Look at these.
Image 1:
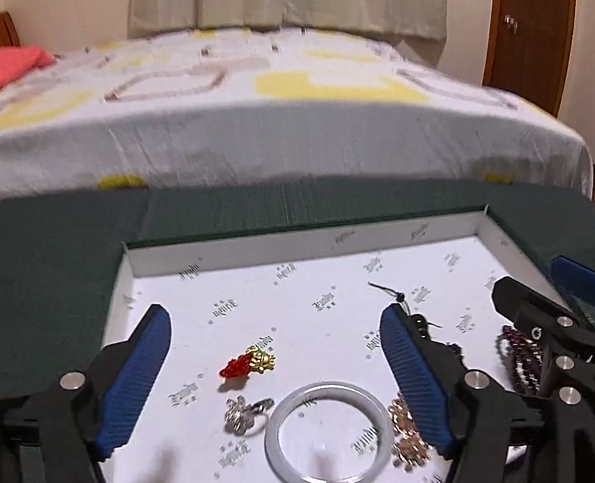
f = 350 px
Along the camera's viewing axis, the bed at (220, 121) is 42.3 centimetres out.
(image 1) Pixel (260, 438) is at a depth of 16.9 centimetres.
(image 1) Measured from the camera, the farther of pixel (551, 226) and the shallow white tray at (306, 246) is pixel (551, 226).
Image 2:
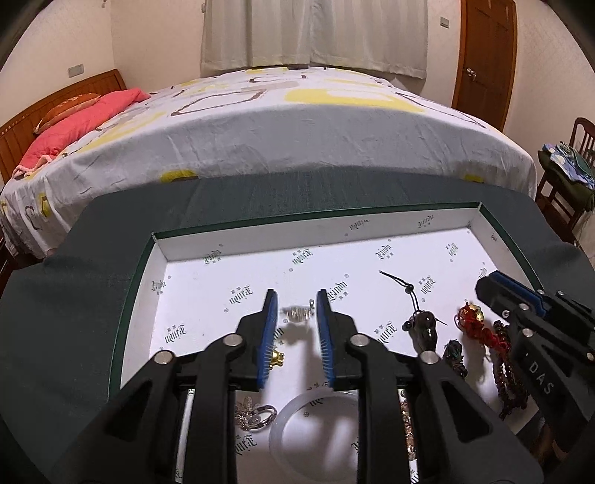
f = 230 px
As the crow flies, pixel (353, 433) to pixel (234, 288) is 13.2 centimetres.
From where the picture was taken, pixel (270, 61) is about 121.4 centimetres away.
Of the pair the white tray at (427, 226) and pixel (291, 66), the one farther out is pixel (291, 66).
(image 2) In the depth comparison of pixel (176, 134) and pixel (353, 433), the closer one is pixel (353, 433).
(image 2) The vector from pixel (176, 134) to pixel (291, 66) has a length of 138.3 centimetres.
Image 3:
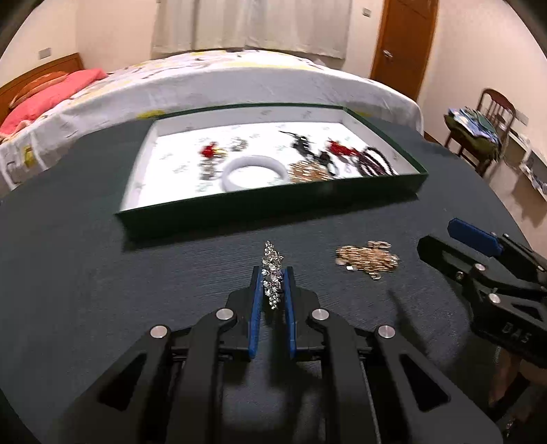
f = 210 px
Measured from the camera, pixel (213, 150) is 22.3 centimetres away.
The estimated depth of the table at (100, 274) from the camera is 12.7 centimetres.
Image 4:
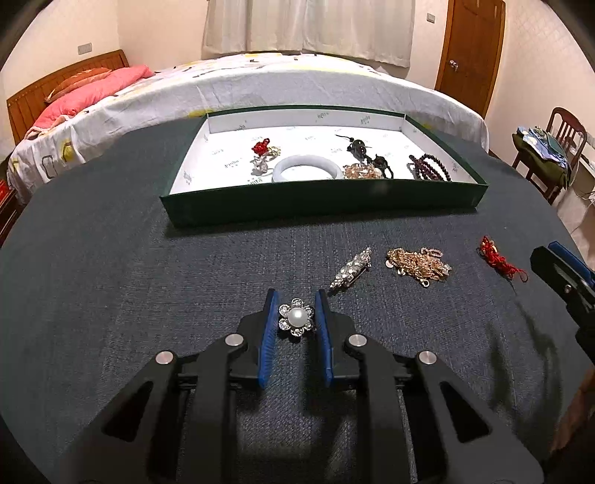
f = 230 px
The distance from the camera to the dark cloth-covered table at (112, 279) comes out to 13.6 centimetres.
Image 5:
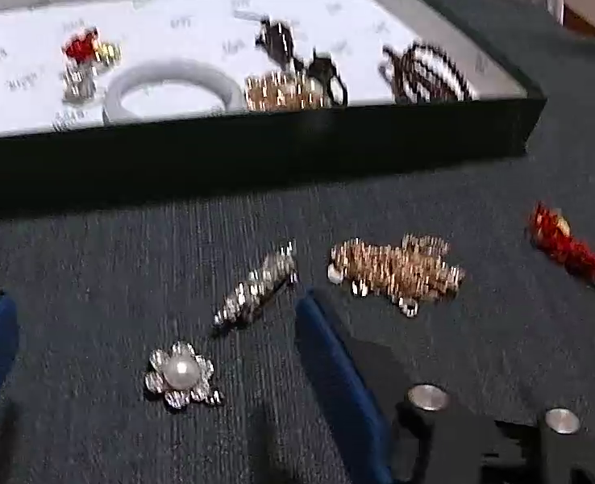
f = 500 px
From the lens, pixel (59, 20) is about 27.9 centimetres away.
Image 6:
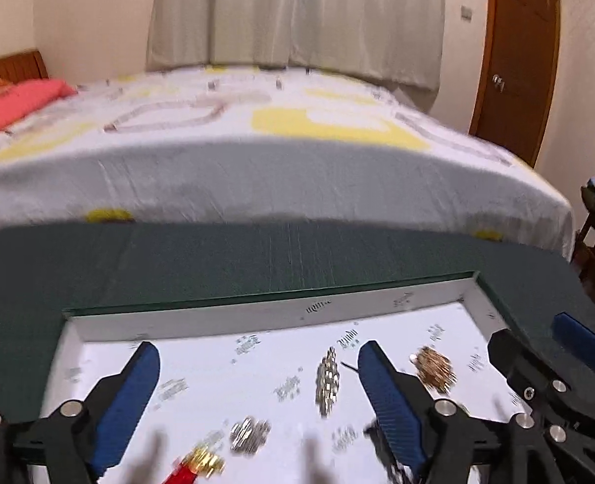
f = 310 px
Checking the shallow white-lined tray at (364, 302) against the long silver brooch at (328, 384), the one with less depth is the long silver brooch.
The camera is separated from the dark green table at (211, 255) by 30.3 centimetres.
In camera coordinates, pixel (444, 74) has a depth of 156.0 centimetres.
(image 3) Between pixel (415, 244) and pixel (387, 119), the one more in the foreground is pixel (415, 244).
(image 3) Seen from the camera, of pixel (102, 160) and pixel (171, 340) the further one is pixel (102, 160).
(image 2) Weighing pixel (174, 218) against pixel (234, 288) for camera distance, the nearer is pixel (234, 288).
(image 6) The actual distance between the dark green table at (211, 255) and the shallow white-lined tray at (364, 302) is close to 16.6 centimetres.
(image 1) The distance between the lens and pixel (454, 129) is 45.0 centimetres.
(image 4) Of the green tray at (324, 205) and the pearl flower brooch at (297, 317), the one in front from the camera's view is the pearl flower brooch.
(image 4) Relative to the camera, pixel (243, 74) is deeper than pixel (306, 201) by 24.9 centimetres.
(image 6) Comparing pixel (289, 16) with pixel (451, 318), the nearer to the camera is pixel (451, 318).
